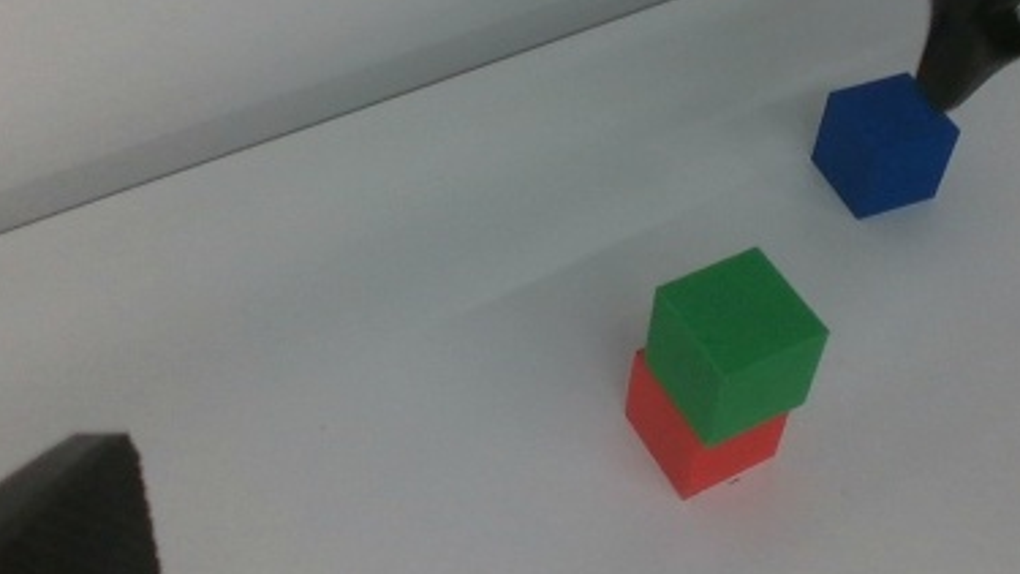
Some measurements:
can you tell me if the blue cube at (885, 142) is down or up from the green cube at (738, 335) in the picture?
up

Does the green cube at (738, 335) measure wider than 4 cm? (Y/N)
Y

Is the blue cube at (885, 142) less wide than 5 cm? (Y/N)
N

